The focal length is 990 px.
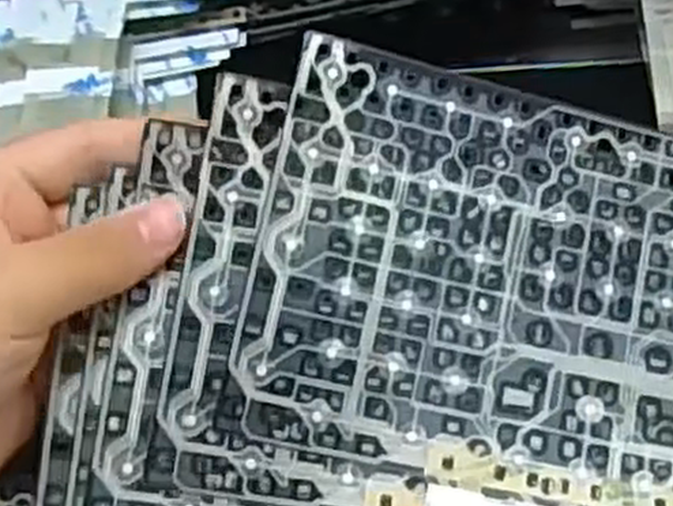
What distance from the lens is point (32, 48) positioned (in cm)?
37.4

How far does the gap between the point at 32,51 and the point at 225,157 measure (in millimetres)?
122

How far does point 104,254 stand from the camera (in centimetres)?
27.3

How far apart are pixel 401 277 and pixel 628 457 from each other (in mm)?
86

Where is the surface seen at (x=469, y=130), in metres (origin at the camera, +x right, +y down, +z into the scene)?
(0.042, -0.038, 0.305)

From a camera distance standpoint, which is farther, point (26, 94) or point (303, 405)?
point (26, 94)

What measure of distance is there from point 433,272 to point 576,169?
0.06 meters

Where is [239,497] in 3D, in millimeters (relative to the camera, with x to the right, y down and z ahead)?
(-28, 70, 285)

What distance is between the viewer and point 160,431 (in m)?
0.29

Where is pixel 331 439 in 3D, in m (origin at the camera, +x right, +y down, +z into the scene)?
(-0.001, 0.055, 0.290)

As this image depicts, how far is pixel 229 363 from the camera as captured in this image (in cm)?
29.1

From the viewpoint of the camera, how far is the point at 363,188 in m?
0.30

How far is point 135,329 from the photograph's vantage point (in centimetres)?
29.4

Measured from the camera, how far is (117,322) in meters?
0.29

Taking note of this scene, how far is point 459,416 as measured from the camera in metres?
0.29

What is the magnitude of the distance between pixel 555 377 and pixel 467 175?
67 millimetres

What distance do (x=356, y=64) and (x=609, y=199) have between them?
0.296 feet

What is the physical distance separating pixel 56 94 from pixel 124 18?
1.63 inches

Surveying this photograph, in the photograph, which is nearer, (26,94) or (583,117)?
(583,117)

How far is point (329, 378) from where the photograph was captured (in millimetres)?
292
